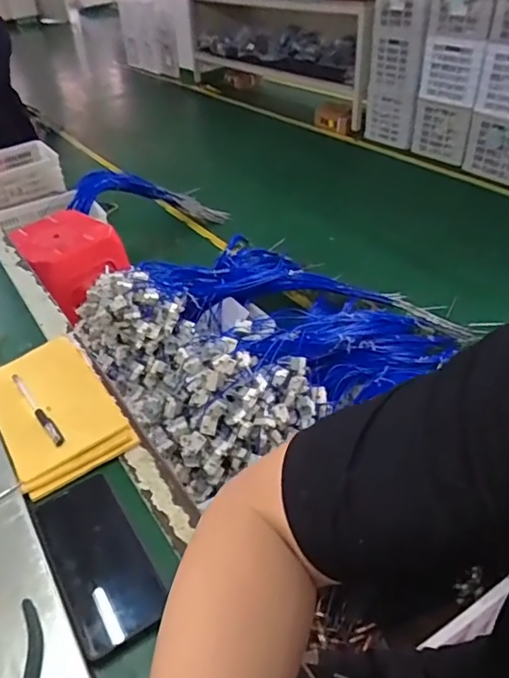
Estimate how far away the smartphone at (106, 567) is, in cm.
48.0
